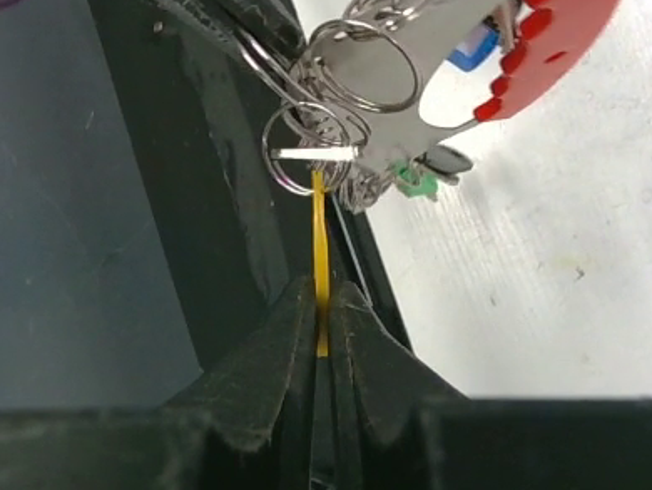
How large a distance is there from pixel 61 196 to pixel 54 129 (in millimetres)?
54

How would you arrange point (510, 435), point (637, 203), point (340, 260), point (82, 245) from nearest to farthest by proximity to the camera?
point (510, 435) → point (637, 203) → point (340, 260) → point (82, 245)

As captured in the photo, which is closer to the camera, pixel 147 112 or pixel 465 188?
pixel 465 188

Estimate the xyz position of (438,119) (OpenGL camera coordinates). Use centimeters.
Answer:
(6.6, 7.4, -38.2)

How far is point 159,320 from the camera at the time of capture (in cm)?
48.7

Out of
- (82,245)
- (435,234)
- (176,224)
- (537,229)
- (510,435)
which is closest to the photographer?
(510,435)

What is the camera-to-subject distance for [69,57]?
0.512m

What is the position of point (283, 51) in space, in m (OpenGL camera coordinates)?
(-0.008, 0.038, -0.126)

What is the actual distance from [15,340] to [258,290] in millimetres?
248

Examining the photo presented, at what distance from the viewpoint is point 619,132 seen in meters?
0.339

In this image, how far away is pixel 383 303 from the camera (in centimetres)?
40.8

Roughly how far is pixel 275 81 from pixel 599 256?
273mm

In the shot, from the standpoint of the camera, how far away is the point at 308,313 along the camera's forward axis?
120mm

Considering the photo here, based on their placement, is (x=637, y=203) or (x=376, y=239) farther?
(x=376, y=239)

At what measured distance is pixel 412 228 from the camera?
39.5cm

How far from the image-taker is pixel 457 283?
385 mm

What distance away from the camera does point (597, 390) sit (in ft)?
1.160

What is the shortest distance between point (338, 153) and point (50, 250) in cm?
46.1

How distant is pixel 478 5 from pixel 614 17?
0.249 metres

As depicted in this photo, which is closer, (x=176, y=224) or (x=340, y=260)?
(x=340, y=260)

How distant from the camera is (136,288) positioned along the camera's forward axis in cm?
49.5

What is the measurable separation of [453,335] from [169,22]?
291mm

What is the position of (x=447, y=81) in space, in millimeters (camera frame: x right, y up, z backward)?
(71, 95, -378)
